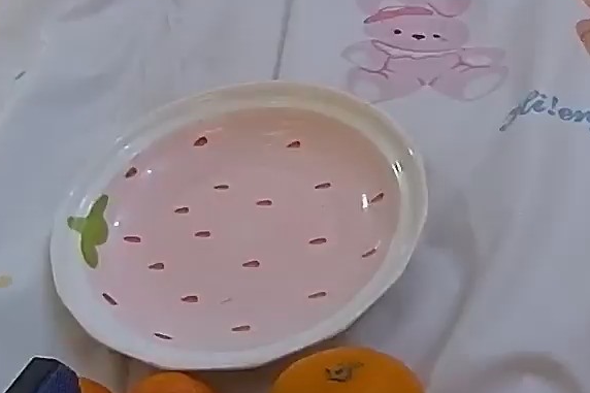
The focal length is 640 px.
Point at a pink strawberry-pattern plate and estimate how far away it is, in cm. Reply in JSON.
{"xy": [235, 228], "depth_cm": 34.1}
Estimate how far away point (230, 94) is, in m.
0.389
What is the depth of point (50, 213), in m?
0.340
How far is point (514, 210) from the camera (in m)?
0.309
